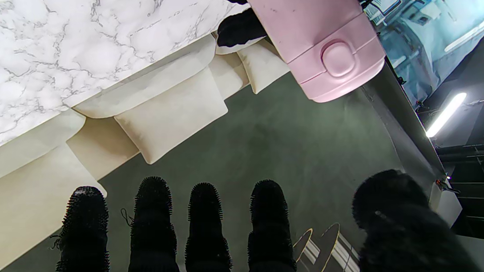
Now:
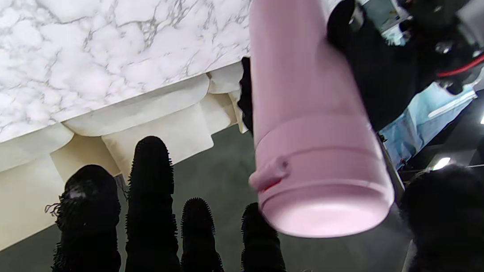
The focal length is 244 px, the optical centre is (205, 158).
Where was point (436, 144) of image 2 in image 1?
[452, 79]
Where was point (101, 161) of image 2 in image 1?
[117, 142]
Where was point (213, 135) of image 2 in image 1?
[226, 100]
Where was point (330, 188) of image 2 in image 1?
moved
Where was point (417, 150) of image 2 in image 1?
[433, 88]
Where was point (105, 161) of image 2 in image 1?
[121, 141]
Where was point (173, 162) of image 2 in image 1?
[189, 134]
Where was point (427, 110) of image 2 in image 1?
[443, 44]
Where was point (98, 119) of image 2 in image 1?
[108, 99]
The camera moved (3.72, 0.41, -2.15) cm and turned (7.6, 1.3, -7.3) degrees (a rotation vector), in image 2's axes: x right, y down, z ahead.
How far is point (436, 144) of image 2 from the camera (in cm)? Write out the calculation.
In image 1: (452, 79)
Lens distortion: too large to triangulate
Depth by eye: about 311.6 cm
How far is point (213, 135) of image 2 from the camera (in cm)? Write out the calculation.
In image 1: (226, 100)
Lens distortion: small
With the camera's turn undone = (226, 100) rotated by (-7.6, -1.3, 7.3) degrees = (225, 136)
Disparity in x = 225 - 213 = 12 px
Pixels from centre = 225 - 205 = 20 px
Depth = (focal length * move right - pixels from centre * move ahead) / disparity = (244 * 3.72 - 20 * (-2.15)) / 12 = (907.68 - (-43)) / 12 = 950.68 / 12 = 79.2 cm
